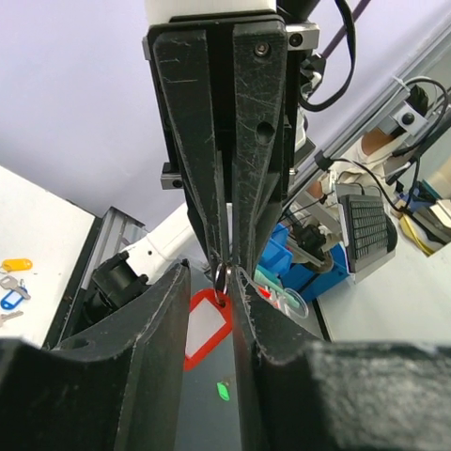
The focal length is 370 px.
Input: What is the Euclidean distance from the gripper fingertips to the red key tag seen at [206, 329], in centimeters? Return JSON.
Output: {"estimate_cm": 2.9}
